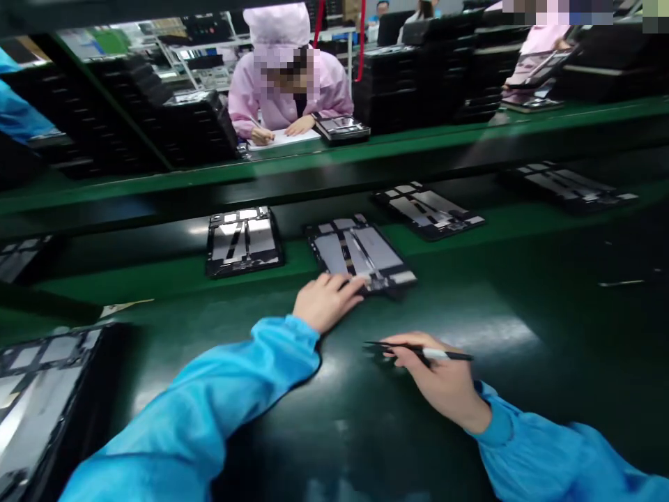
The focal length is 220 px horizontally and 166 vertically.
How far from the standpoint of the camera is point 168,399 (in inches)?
8.77

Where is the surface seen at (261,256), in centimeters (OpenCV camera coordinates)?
(-15.2, 1.4, 45.1)

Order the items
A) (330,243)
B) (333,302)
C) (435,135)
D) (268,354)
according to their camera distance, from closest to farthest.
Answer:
(268,354) < (333,302) < (330,243) < (435,135)

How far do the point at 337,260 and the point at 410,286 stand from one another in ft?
0.47

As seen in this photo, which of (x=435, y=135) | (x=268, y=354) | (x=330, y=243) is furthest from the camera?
(x=435, y=135)

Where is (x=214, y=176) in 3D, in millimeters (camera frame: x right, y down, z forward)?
(-434, -356, 781)

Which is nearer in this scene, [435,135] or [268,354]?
[268,354]

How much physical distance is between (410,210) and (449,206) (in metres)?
0.10

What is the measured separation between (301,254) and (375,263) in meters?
0.15

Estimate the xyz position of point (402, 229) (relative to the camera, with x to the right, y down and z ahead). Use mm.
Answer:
(145, -60, 491)

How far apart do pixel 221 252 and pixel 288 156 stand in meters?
0.59

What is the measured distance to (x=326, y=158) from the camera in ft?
2.76

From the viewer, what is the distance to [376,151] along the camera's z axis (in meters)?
0.85

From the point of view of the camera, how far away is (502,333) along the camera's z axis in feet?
1.15

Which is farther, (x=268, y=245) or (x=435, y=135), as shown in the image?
(x=435, y=135)

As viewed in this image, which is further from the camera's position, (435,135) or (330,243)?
(435,135)

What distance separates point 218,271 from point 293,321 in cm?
22.4

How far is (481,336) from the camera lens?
0.35 m

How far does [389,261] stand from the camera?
0.41 metres

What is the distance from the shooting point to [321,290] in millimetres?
336

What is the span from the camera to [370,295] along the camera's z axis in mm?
392

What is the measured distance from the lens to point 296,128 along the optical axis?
3.142 feet

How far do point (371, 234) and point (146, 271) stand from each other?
505 millimetres
